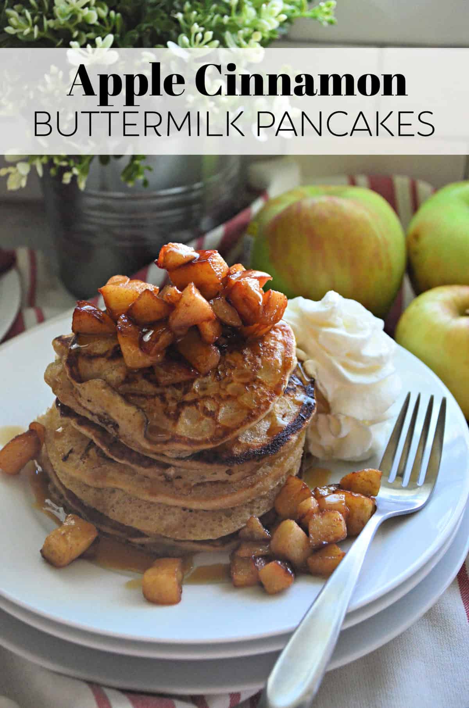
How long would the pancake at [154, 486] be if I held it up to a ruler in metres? 0.090 m
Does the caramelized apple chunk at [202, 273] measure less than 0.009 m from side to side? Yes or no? No
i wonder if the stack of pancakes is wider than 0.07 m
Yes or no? Yes
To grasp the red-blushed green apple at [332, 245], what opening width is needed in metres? 0.091 m
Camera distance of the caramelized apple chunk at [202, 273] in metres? 0.437 m
